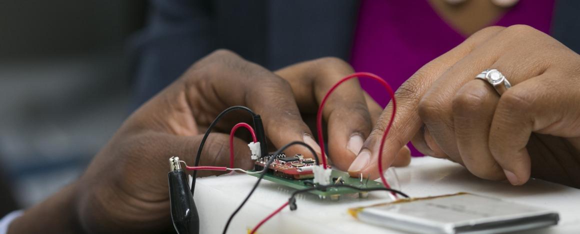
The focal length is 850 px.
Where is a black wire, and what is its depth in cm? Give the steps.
Position in the image: (207, 135)
Opposite edges: (191, 193), (234, 105)
Apparent size = √((234 - 191)² + (193 - 105)²) = 98 px
Physical size ≈ 5.0 cm
Distance = focal length · physical size / apparent size = 850 · 5.0 / 98 = 43.4 cm
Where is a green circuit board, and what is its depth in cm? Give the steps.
Position in the image: (329, 191)
Opposite edges: (250, 175), (381, 186)
Apparent size = √((381 - 250)² + (186 - 175)²) = 131 px
Physical size ≈ 6.0 cm
Distance = focal length · physical size / apparent size = 850 · 6.0 / 131 = 38.9 cm
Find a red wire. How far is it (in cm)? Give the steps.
Position in the image: (385, 130)
Opposite edges: (354, 74), (387, 187)
Apparent size = √((387 - 354)² + (187 - 74)²) = 118 px
Physical size ≈ 5.4 cm
Distance = focal length · physical size / apparent size = 850 · 5.4 / 118 = 38.9 cm
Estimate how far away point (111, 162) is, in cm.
55.0
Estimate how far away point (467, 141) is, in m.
0.398
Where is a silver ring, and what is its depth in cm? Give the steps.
Position in the image: (495, 80)
Opposite edges: (482, 71), (509, 87)
Apparent size = √((509 - 482)² + (87 - 71)²) = 31 px
Physical size ≈ 1.4 cm
Distance = focal length · physical size / apparent size = 850 · 1.4 / 31 = 38.4 cm
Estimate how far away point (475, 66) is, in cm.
41.4
